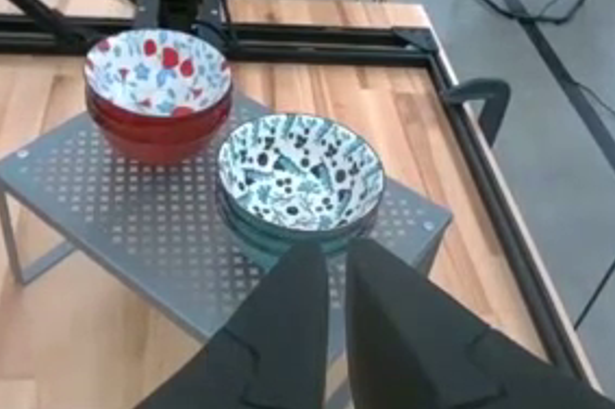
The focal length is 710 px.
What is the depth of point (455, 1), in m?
2.91
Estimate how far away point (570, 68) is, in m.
2.62
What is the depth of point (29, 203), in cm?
55.9
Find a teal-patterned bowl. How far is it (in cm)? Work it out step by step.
Position in the image: (300, 166)
Edge pixels: (220, 178), (383, 178)
Size in the image = 383 - 220 = 163 px
Physical size ≈ 11.5 cm
Distance = focal length · physical size / size in the image = 710 · 11.5 / 163 = 50.1 cm
